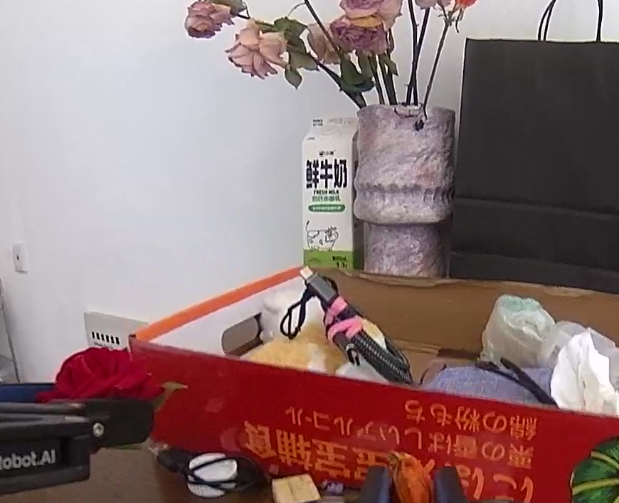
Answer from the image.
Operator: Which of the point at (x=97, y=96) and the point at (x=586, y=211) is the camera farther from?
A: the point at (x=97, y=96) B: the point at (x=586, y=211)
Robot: A
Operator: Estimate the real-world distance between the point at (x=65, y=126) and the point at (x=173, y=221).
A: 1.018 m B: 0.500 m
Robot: B
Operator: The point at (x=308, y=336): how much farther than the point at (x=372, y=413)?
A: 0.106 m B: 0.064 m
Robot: A
